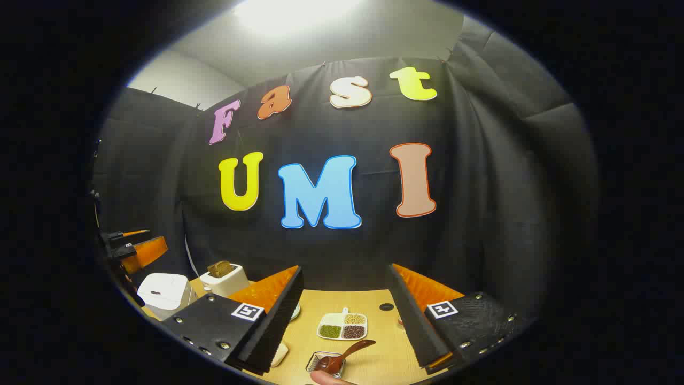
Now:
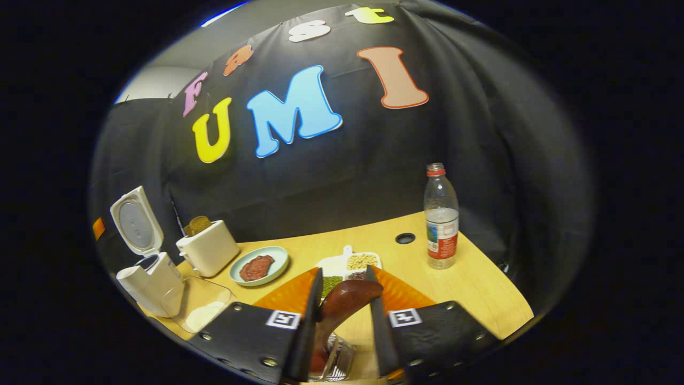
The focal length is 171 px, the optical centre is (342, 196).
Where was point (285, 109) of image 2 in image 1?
[314, 193]
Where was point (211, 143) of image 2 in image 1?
[238, 193]
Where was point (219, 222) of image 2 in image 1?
[240, 268]
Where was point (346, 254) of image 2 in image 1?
[344, 313]
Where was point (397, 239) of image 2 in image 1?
[381, 307]
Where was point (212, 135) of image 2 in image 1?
[239, 185]
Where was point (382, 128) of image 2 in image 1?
[391, 229]
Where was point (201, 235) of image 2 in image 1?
[226, 278]
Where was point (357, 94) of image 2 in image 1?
[379, 196]
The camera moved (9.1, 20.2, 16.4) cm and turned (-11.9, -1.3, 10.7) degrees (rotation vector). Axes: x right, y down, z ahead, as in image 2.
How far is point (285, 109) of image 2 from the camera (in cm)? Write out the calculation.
Same point in image 1: (314, 193)
Lens distortion: too large to triangulate
Depth by eye: about 49.4 cm
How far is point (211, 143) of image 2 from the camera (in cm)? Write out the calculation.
Same point in image 1: (238, 193)
Lens distortion: too large to triangulate
Depth by eye: about 59.5 cm
